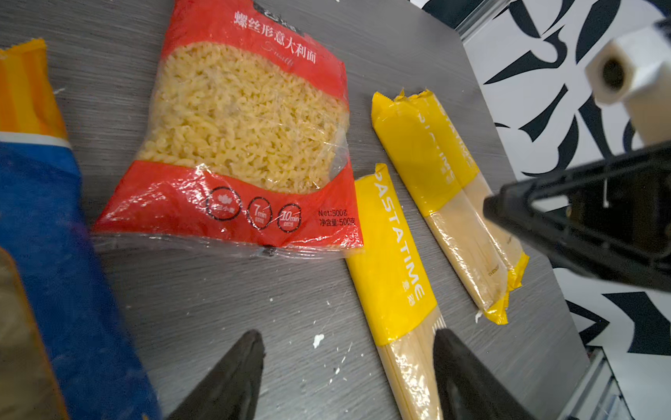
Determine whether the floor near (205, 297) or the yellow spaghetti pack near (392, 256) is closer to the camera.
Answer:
floor
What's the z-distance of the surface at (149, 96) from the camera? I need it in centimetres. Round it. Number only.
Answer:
20
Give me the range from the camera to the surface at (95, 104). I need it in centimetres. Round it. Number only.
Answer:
18
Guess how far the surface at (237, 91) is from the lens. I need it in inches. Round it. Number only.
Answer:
8
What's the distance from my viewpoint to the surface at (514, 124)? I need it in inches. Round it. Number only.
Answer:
24
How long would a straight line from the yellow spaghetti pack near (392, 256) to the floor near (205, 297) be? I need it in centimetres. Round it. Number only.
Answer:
16
